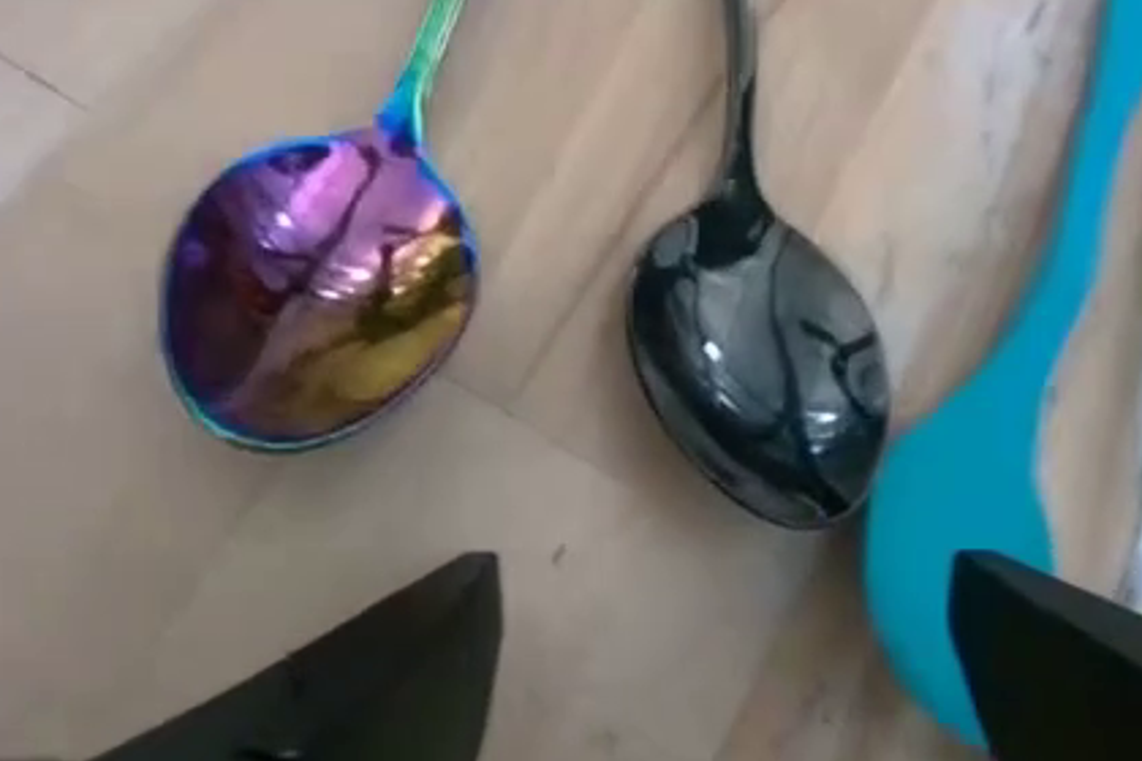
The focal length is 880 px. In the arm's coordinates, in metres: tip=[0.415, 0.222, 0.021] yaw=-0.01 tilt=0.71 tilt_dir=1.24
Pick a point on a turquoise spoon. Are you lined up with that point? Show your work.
Turquoise spoon: at (993, 496)
Going straight down, the gripper lands at: (695, 589)
Offset right in the image ≈ 0.045 m
Offset up in the image ≈ 0.014 m
Image right, in the arm's axes = (cos(yaw), sin(yaw)) = (cos(-0.01), sin(-0.01)) = (1.000, -0.010)
Image up, in the arm's axes = (-sin(yaw), cos(yaw)) = (0.010, 1.000)
Move = offset right × image right + offset up × image up = 0.045 × (1.000, -0.010) + 0.014 × (0.010, 1.000) = (0.045, 0.014) m
New position = tip + move = (0.415, 0.222) + (0.045, 0.014) = (0.460, 0.236) m
Distance to move = √(0.045² + 0.014²) = 0.047 m
Lined up (within 0.02 m)? 0.047 ≥ 0.02, so no
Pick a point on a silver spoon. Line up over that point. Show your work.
Silver spoon: at (757, 373)
Going straight down, the gripper lands at: (695, 589)
Offset right in the image ≈ 0.003 m
Offset up in the image ≈ 0.025 m
Image right, in the arm's axes = (cos(yaw), sin(yaw)) = (cos(-0.01), sin(-0.01)) = (1.000, -0.010)
Image up, in the arm's axes = (-sin(yaw), cos(yaw)) = (0.010, 1.000)
Move = offset right × image right + offset up × image up = 0.003 × (1.000, -0.010) + 0.025 × (0.010, 1.000) = (0.003, 0.025) m
New position = tip + move = (0.415, 0.222) + (0.003, 0.025) = (0.418, 0.247) m
Distance to move = √(0.003² + 0.025²) = 0.025 m
Lined up already (within 0.02 m)? 0.025 ≥ 0.02, so no
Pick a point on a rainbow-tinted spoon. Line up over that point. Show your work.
Rainbow-tinted spoon: at (319, 284)
Going straight down, the gripper lands at: (695, 589)
Offset right in the image ≈ -0.050 m
Offset up in the image ≈ 0.029 m
Image right, in the arm's axes = (cos(yaw), sin(yaw)) = (cos(-0.01), sin(-0.01)) = (1.000, -0.010)
Image up, in the arm's axes = (-sin(yaw), cos(yaw)) = (0.010, 1.000)
Move = offset right × image right + offset up × image up = -0.050 × (1.000, -0.010) + 0.029 × (0.010, 1.000) = (-0.050, 0.030) m
New position = tip + move = (0.415, 0.222) + (-0.050, 0.030) = (0.365, 0.252) m
Distance to move = √((-0.050)² + 0.030²) = 0.058 m
Lined up already (within 0.02 m)? 0.058 ≥ 0.02, so no
